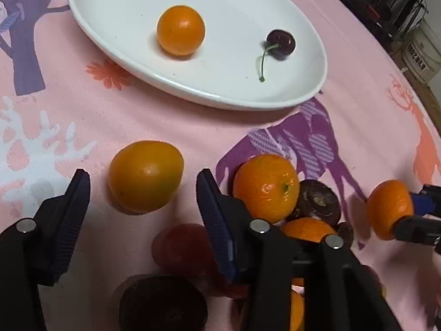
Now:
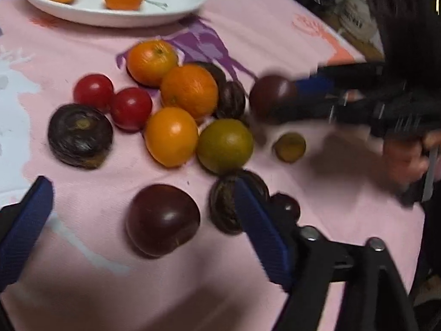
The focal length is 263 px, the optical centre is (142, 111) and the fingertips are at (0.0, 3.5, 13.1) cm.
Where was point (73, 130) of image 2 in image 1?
[160, 325]
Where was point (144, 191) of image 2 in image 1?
out of view
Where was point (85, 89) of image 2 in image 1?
[177, 254]
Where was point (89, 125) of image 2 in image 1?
[180, 317]
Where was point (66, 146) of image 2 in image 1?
out of view
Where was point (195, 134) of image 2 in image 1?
[300, 321]
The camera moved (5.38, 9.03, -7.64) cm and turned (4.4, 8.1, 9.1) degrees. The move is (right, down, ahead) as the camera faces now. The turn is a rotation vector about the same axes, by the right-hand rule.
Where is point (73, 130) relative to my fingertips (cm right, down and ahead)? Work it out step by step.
Same point in image 1: (160, 325)
Lens distortion: too large to triangulate
Depth by eye ≈ 15.8 cm
Right of the camera ≈ -4.3 cm
Down from the camera ≈ 1.2 cm
Offset = (right, down, depth) - fingertips = (-4.3, 1.2, 15.8) - (0.0, 3.5, 13.1) = (-4.3, -2.3, 2.7) cm
Is that point where the fingertips would close? no
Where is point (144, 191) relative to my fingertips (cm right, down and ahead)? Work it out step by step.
Same point in image 1: out of view, so can't triangulate
Depth by eye ≈ 13.1 cm
Right of the camera = (x - centre x) * depth / focal length = (144 - 142) * 13.1 / 263 = 0.1 cm
Down from the camera = (y - centre y) * depth / focal length = (191 - 111) * 13.1 / 263 = 4.0 cm
Offset = (right, down, depth) - fingertips = (0.1, 4.0, 13.1) - (0.0, 3.5, 13.1) = (0.1, 0.5, 0.0) cm
Is that point where the fingertips would close? yes
